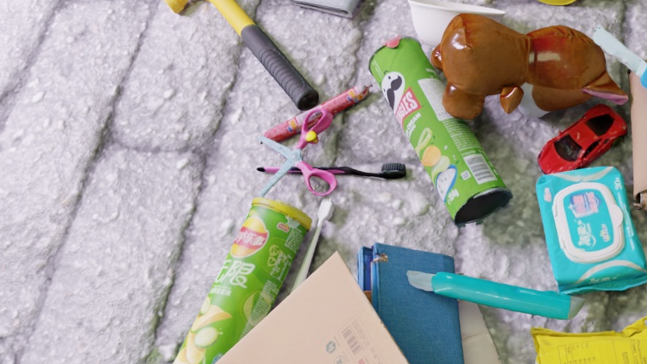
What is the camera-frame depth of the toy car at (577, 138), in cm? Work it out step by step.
Opposite edges: (543, 173), (619, 114)
Actual size across the view ~ 10.6 cm
Size in pixels = sqrt((619 - 543)**2 + (173 - 114)**2) = 96 px
Focal length ~ 780 px
Distance from the camera = focal length * actual size / size in pixels = 780 * 10.6 / 96 = 86.1 cm
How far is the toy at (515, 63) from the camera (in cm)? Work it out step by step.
Opposite edges: (434, 67), (603, 51)
Actual size across the view ~ 18.6 cm
Size in pixels = sqrt((603 - 434)**2 + (67 - 51)**2) = 170 px
Distance from the camera = focal length * actual size / size in pixels = 780 * 18.6 / 170 = 85.3 cm
